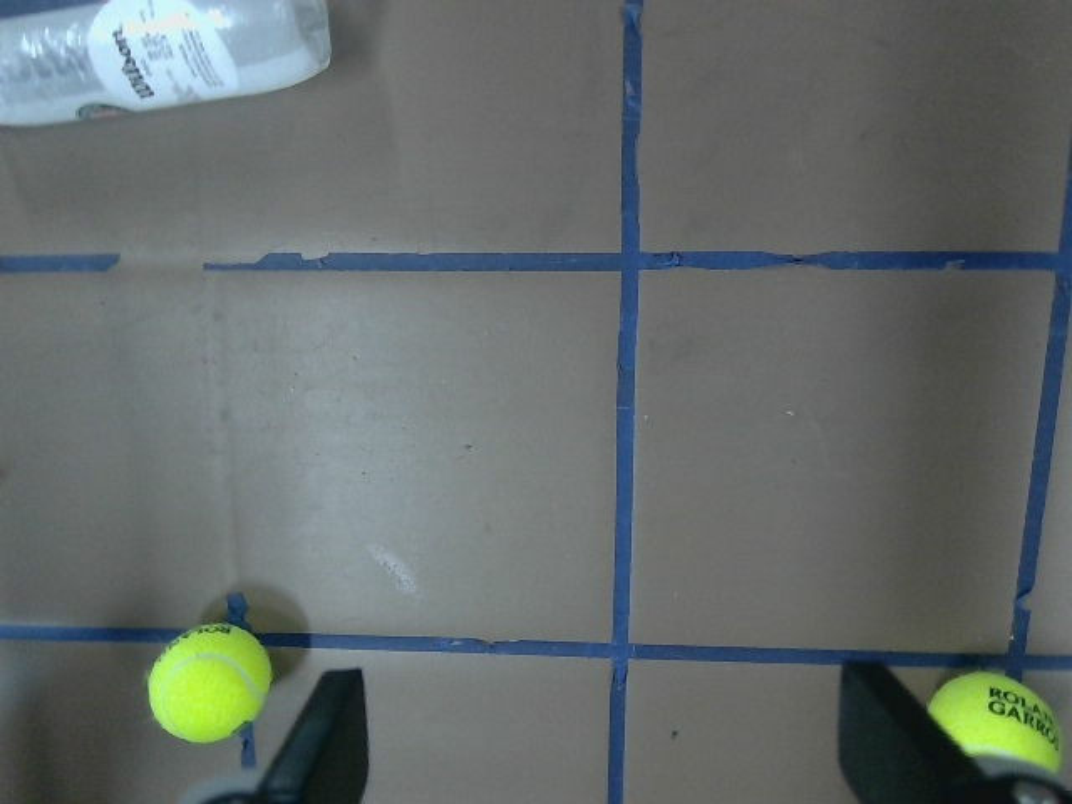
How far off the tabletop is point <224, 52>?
around 2.1 in
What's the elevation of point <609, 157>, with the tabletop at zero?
around 0.0 in
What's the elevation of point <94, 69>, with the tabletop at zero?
around 2.0 in
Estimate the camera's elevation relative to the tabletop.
around 17.8 in
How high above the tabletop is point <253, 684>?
around 1.8 in
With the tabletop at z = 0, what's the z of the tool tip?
around 12.0 in
